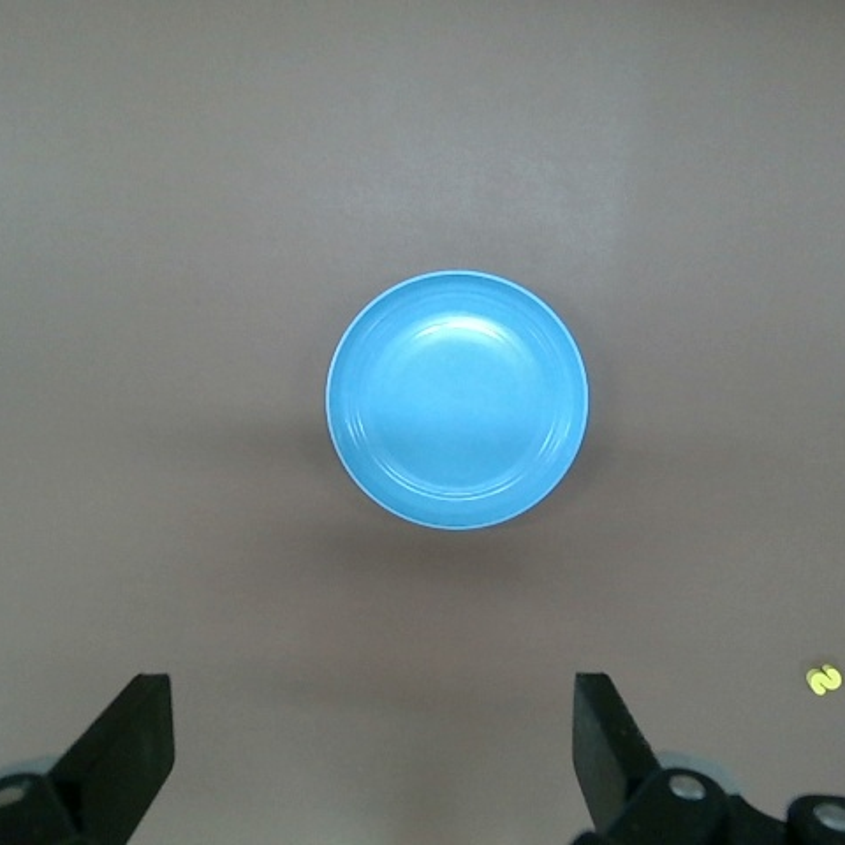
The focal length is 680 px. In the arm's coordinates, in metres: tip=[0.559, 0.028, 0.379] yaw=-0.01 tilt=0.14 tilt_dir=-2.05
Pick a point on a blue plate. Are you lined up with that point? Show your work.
Blue plate: pixel (456, 388)
Going straight down, the gripper lands at: (434, 406)
Gap right in the image ≈ 0.018 m
Gap up in the image ≈ 0.014 m
Image right, in the arm's axes = (cos(yaw), sin(yaw)) = (cos(-0.01), sin(-0.01)) = (1.000, -0.010)
Image up, in the arm's axes = (-sin(yaw), cos(yaw)) = (0.010, 1.000)
Move = gap right × image right + gap up × image up = 0.018 × (1.000, -0.010) + 0.014 × (0.010, 1.000) = (0.018, 0.014) m
Goal = tip + move = (0.559, 0.028) + (0.018, 0.014) = (0.577, 0.042) m
Distance to move = √(0.018² + 0.014²) = 0.023 m
Lined up (within 0.02 m)? 0.023 ≥ 0.02, so no
